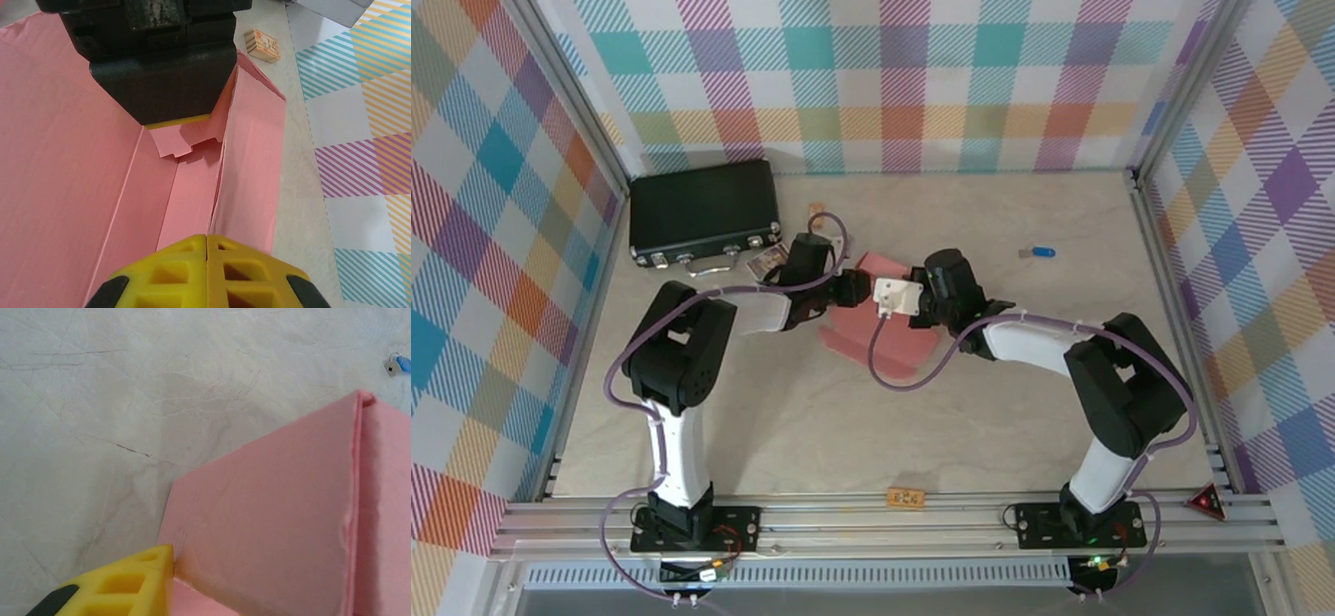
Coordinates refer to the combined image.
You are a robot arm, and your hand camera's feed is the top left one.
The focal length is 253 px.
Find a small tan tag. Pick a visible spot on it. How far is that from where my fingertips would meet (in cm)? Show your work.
Where the fingertips would meet: pixel (206, 249), depth ≈ 9.3 cm
Small tan tag: pixel (263, 44), depth ≈ 31.9 cm
Ahead = object depth - fingertip depth = 31.9 - 9.3 = 22.6 cm
Right of the fingertips ≈ 7.5 cm
Down from the fingertips ≈ -17.5 cm
Distance = √(ahead² + right² + down²) = √(22.6² + 7.5² + (-17.5)²) = 29.6 cm
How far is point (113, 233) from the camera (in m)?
0.17
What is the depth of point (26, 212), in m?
0.13
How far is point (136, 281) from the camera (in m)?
0.06
